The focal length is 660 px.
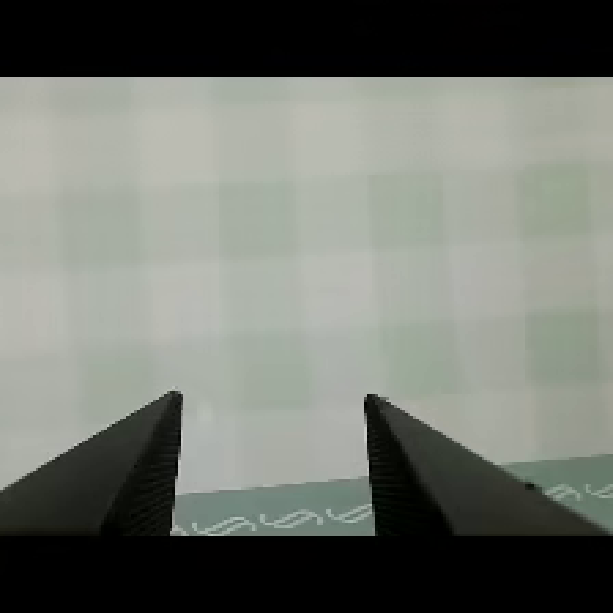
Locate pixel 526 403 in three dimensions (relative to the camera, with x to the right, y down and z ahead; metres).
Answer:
(0.127, 0.046, 0.346)

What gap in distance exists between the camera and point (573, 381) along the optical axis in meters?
0.347

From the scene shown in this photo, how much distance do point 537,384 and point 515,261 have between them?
0.216ft

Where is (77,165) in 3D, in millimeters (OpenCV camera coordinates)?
(-104, -76, 328)

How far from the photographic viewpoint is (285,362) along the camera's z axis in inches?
13.25

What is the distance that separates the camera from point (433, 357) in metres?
0.342

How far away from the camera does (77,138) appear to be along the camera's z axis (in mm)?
327

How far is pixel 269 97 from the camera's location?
13.15 inches

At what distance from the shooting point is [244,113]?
0.333 metres

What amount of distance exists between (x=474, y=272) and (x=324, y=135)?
10.5 centimetres

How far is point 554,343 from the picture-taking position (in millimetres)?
346

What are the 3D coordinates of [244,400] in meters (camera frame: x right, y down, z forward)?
(-0.021, 0.043, 0.335)

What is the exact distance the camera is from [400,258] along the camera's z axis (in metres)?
0.340

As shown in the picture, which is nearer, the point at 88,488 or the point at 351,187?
the point at 88,488

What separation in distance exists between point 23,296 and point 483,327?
0.235 metres

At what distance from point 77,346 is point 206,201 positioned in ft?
0.320

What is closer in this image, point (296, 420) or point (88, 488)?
point (88, 488)

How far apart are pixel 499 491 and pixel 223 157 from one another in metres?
0.278

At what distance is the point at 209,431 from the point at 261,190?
0.411 feet

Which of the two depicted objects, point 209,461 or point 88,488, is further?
point 209,461

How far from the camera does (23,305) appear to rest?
328 mm
